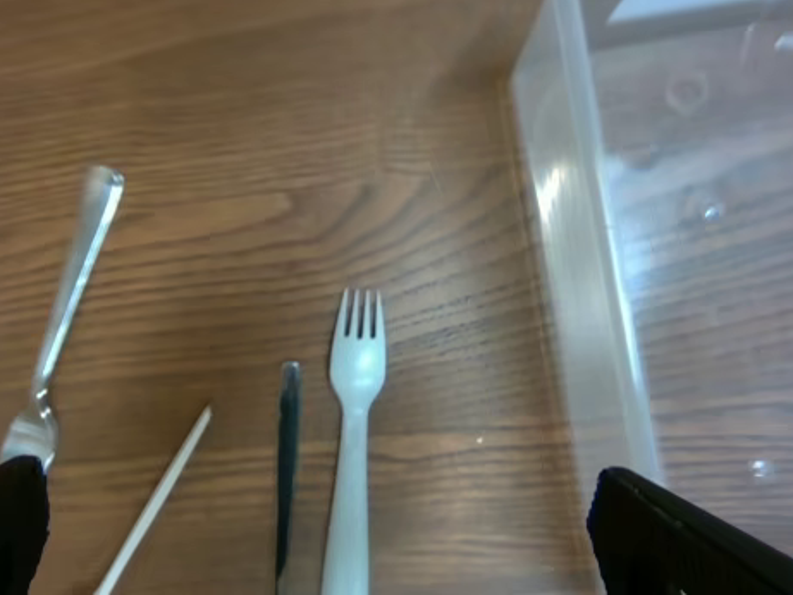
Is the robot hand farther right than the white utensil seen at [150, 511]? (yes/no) yes
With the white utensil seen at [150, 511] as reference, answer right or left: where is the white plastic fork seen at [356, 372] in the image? right
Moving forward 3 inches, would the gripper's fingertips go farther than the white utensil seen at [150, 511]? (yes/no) no
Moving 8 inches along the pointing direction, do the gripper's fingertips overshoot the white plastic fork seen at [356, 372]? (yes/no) yes
